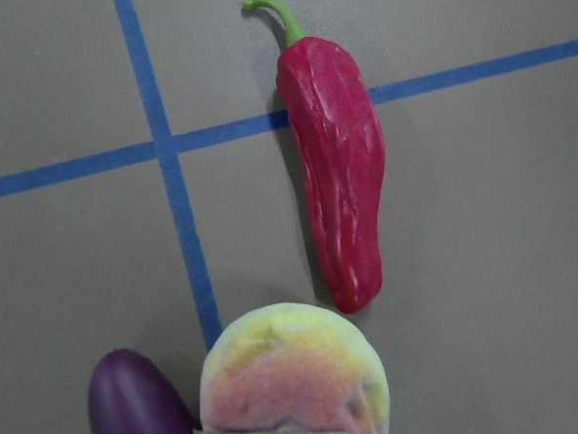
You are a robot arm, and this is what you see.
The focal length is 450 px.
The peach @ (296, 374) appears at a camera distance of 16 centimetres.
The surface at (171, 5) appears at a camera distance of 25 centimetres.
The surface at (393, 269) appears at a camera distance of 24 centimetres.
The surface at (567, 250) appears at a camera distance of 25 centimetres.
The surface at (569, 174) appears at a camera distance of 26 centimetres.
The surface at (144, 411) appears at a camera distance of 18 centimetres.
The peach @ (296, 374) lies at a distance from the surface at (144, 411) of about 7 centimetres.
